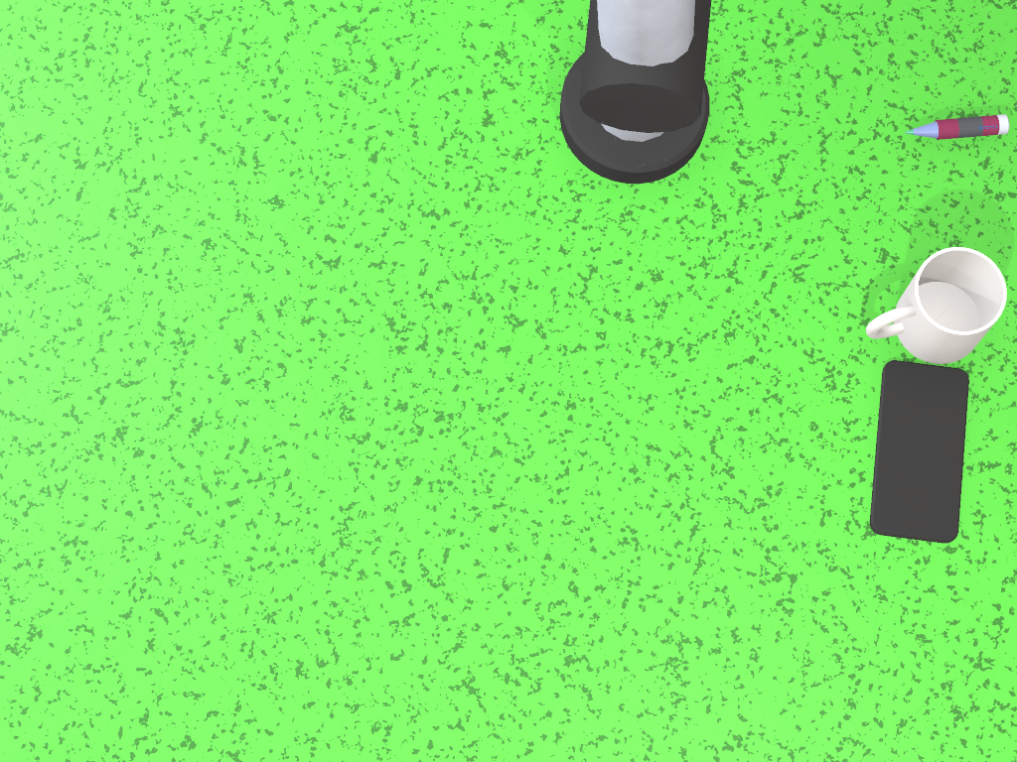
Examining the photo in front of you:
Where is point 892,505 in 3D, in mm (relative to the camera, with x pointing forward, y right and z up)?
(1755, 322, -104)

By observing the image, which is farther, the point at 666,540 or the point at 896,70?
the point at 896,70

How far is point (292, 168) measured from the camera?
1834mm

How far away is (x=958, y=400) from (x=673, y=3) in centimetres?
45.1

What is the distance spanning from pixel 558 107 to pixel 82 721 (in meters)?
0.67

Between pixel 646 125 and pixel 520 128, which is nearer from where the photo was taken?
pixel 646 125

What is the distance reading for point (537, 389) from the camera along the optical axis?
1.78 meters

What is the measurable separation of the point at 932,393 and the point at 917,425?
0.03 meters

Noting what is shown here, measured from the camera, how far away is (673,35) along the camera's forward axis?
5.307 ft

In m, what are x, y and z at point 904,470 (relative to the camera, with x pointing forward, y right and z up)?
(1.763, 0.333, -0.076)

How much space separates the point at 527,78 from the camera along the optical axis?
1.86 meters

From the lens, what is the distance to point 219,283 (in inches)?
71.06

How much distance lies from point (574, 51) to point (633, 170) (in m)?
0.14

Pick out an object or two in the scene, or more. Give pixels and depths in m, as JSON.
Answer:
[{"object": "phone", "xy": [920, 451], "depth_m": 1.767}, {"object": "marker", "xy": [963, 127], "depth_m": 1.838}]

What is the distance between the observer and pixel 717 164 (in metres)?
1.84

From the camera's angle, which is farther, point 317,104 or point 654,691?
point 317,104

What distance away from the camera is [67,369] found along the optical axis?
1782 mm

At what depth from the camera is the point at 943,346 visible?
1750 mm
